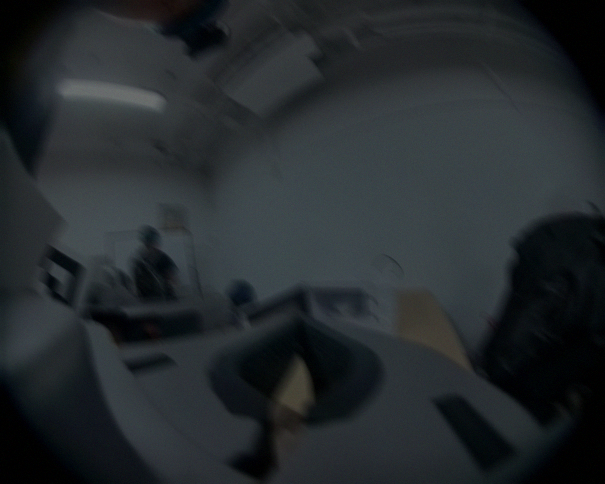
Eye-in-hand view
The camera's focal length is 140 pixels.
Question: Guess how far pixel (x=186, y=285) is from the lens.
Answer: 1.58 metres

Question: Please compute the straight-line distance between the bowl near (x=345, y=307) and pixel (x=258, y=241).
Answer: 1.26 metres

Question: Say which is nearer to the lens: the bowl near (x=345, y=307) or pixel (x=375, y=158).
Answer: The bowl near (x=345, y=307)

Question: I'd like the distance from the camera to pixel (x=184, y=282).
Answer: 1.57 metres

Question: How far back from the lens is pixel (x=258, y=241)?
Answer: 1.63 metres

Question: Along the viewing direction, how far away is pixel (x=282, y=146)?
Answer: 1.39 metres

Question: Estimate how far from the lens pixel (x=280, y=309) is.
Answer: 0.55 metres

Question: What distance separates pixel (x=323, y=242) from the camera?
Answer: 1.20 metres

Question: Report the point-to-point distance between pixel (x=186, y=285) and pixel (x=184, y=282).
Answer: 0.05 metres

